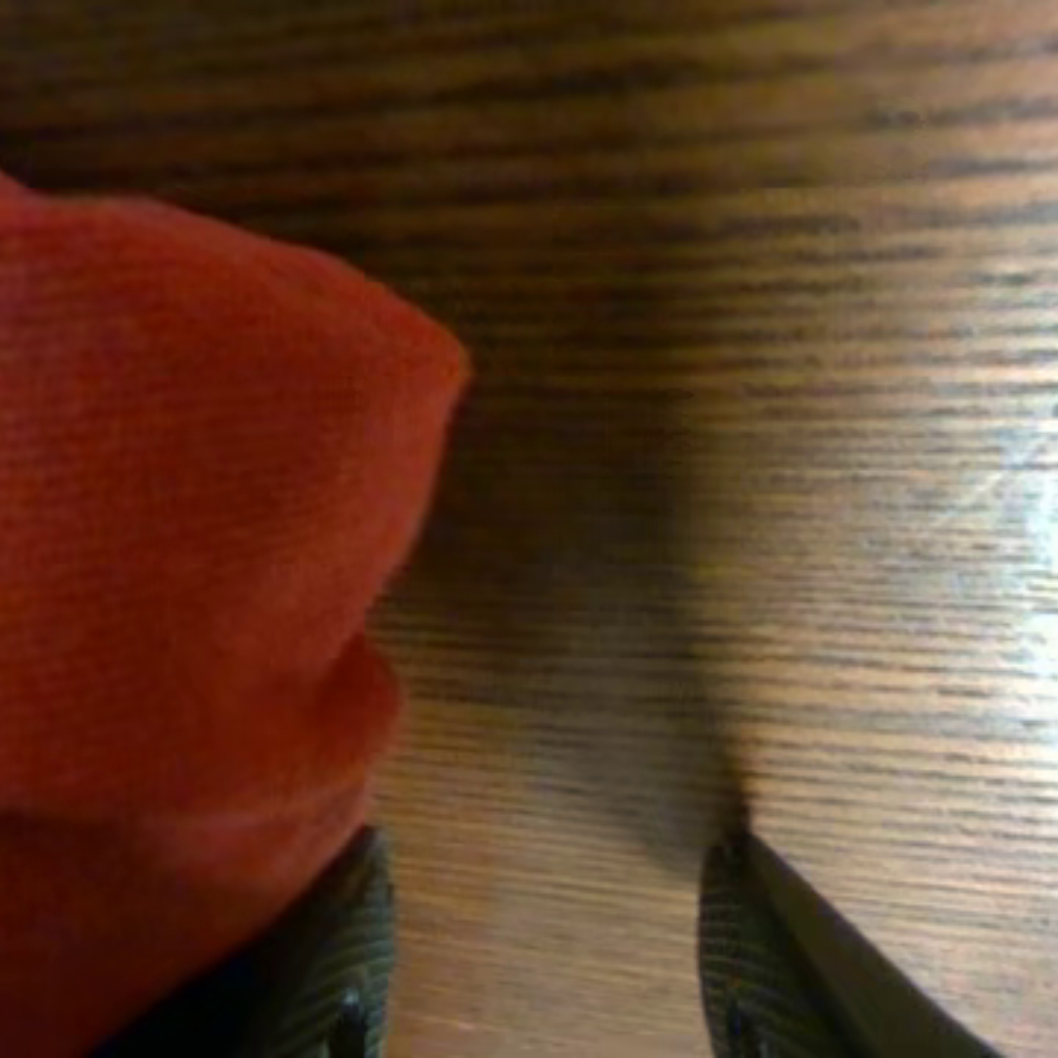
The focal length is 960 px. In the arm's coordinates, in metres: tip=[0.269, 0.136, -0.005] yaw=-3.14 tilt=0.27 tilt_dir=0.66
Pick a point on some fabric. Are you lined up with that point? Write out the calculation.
Fabric: pixel (27, 427)
Going straight down, the gripper lands at: (557, 818)
Gap right in the image ≈ -0.028 m
Gap up in the image ≈ 0.055 m
Image right, in the arm's axes = (cos(yaw), sin(yaw)) = (cos(-3.14), sin(-3.14)) = (-1.000, -0.002)
Image up, in the arm's axes = (-sin(yaw), cos(yaw)) = (0.002, -1.000)
Move = gap right · image right + gap up · image up = -0.028 · (-1.000, -0.002) + 0.055 · (0.002, -1.000) = (0.028, -0.055) m
Goal = tip + move = (0.269, 0.136) + (0.028, -0.055) = (0.297, 0.081) m
Length of the move = √(0.028² + (-0.055)²) = 0.062 m
Lined up (within 0.02 m)? 0.062 ≥ 0.02, so no
